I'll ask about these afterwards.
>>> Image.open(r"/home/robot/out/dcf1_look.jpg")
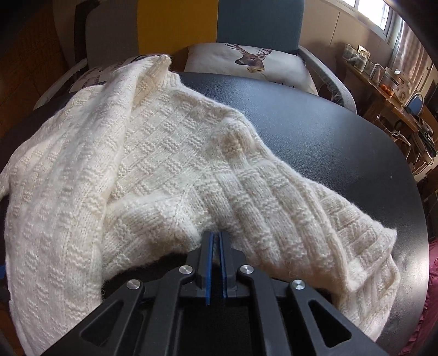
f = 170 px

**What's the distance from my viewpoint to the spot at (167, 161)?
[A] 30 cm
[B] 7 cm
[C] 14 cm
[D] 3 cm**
[C] 14 cm

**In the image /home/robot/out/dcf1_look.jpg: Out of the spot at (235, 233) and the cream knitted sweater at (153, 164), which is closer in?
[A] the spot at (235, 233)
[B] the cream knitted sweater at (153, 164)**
[A] the spot at (235, 233)

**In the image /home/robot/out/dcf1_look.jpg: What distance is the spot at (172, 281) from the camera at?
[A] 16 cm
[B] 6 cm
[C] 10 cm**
[B] 6 cm

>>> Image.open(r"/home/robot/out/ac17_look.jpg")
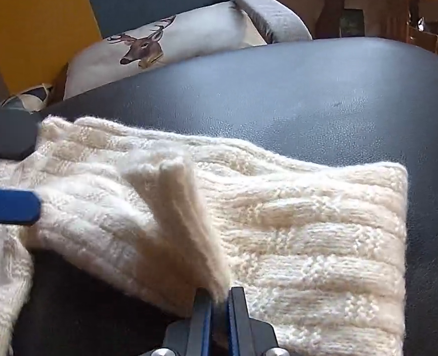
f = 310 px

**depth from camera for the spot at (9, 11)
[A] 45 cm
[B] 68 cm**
[B] 68 cm

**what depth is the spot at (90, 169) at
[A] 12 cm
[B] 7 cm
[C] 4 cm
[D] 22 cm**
[D] 22 cm

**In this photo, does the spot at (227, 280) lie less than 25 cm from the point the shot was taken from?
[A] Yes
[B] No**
[A] Yes

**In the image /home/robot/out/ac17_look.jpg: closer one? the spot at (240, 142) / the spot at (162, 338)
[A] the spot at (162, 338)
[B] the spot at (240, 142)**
[A] the spot at (162, 338)

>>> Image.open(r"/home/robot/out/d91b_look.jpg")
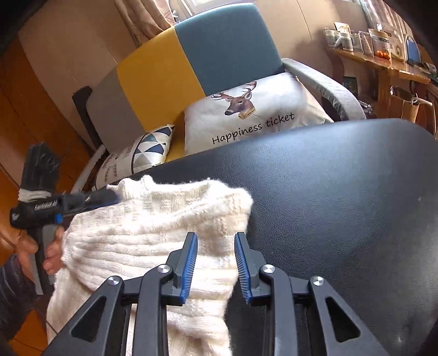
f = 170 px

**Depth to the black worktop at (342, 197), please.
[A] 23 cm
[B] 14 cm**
[B] 14 cm

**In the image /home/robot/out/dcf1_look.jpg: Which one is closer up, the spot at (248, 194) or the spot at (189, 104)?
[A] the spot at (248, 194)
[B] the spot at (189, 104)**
[A] the spot at (248, 194)

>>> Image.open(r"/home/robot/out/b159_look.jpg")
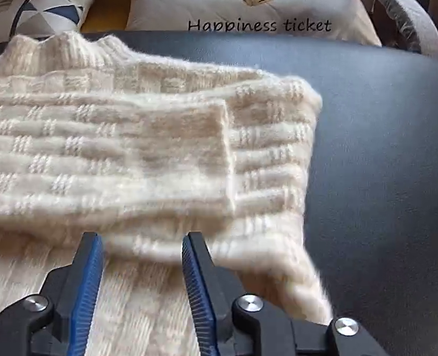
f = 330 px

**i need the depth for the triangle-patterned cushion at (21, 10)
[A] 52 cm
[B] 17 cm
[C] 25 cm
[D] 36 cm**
[A] 52 cm

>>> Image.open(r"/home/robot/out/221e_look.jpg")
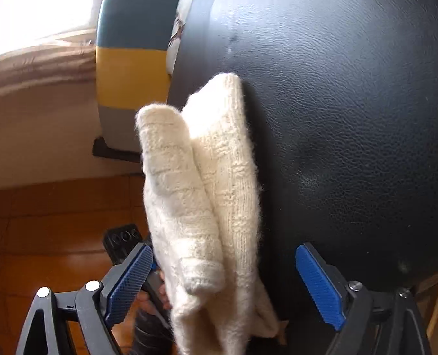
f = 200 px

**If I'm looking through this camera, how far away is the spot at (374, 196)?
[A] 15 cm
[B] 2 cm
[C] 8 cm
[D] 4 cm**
[C] 8 cm

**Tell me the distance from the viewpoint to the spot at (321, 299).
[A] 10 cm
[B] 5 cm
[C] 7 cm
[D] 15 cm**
[C] 7 cm

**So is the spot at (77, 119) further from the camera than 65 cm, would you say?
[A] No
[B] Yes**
[B] Yes

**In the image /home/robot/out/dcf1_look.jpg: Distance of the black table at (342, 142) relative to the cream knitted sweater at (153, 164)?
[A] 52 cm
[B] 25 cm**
[B] 25 cm

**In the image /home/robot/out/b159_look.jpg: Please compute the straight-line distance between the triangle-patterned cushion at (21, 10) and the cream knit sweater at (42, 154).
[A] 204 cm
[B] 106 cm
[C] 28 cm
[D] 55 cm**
[D] 55 cm

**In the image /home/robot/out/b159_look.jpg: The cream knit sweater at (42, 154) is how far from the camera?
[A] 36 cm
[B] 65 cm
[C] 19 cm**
[C] 19 cm

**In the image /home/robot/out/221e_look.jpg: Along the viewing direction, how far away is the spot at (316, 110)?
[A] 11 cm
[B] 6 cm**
[A] 11 cm

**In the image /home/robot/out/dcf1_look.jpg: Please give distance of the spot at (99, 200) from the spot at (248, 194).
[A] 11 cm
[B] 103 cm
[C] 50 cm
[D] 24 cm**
[A] 11 cm

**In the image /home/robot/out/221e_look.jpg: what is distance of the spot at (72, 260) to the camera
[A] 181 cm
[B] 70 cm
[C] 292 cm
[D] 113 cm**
[D] 113 cm

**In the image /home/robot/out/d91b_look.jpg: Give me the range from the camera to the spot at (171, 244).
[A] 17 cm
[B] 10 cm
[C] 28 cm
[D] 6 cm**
[A] 17 cm

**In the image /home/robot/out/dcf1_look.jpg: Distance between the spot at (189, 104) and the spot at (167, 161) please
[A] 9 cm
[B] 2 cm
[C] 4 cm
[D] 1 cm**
[A] 9 cm

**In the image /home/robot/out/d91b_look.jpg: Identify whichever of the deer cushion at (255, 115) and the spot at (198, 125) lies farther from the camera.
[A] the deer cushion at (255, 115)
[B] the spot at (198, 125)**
[B] the spot at (198, 125)

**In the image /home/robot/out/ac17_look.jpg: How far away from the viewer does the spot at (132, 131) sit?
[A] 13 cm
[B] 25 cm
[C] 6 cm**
[B] 25 cm

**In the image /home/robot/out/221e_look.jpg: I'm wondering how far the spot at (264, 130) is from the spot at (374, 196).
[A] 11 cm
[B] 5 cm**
[A] 11 cm

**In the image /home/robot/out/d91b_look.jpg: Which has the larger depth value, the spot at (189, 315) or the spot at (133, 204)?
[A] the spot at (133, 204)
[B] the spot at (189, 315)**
[A] the spot at (133, 204)

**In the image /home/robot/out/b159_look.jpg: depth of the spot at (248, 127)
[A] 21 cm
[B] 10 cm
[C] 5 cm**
[A] 21 cm

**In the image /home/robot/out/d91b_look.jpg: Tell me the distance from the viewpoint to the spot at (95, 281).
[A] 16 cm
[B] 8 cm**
[A] 16 cm

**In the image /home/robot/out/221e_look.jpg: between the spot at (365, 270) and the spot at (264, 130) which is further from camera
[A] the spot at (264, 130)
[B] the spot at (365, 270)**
[A] the spot at (264, 130)

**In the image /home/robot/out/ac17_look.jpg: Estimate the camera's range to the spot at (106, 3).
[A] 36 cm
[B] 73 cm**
[B] 73 cm

